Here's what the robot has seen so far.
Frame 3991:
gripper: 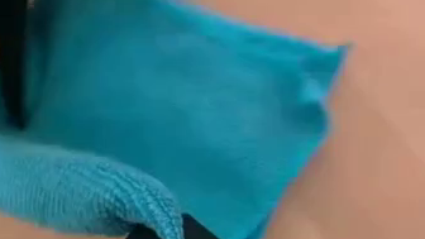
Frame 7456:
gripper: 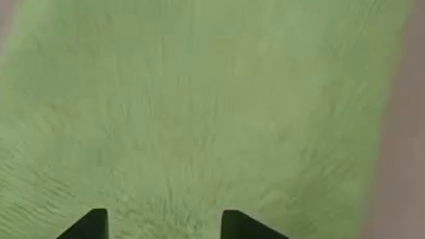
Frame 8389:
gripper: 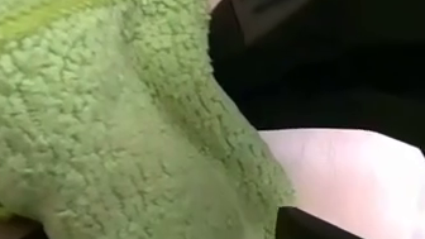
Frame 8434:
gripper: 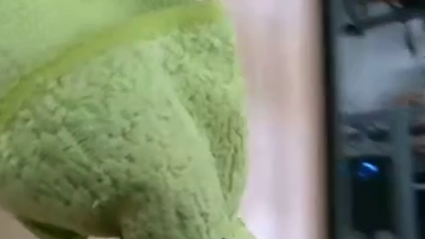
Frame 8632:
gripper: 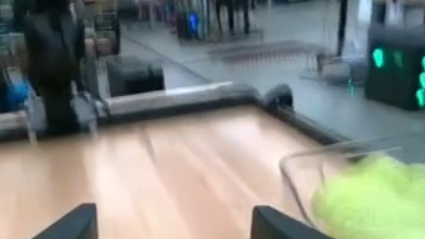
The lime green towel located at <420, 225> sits twenty-four centimetres from the camera.
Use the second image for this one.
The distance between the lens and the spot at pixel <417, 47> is sixteen centimetres.
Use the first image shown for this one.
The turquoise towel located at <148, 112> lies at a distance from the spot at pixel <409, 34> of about eleven centimetres.
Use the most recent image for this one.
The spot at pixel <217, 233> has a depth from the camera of forty-two centimetres.
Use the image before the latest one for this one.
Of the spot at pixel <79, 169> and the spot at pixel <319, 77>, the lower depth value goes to the spot at pixel <79, 169>.
